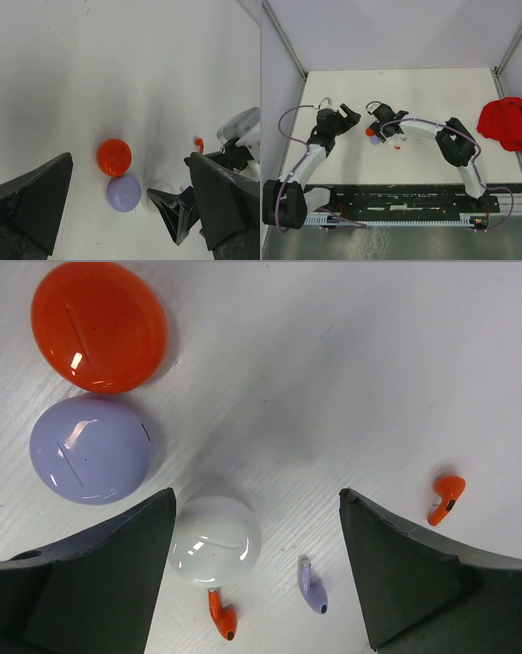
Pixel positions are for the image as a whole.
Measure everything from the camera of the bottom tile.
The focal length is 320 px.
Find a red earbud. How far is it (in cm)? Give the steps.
Position in the image: (220, 615)
Endpoints: (212, 619), (233, 607)
Apparent size = sqrt((233 - 212)^2 + (619 - 607)^2) = 24 px
Real size ≈ 1.4 cm
Depth = focal length * real size / apparent size = 320 * 1.4 / 24 = 18.7 cm
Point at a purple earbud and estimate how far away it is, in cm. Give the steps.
Position in the image: (311, 589)
Endpoints: (297, 559), (324, 612)
Apparent size = sqrt((324 - 297)^2 + (612 - 559)^2) = 59 px
Real size ≈ 3.3 cm
Depth = focal length * real size / apparent size = 320 * 3.3 / 59 = 17.9 cm
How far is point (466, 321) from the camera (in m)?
0.154
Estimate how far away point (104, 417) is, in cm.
12.9
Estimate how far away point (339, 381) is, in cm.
15.5
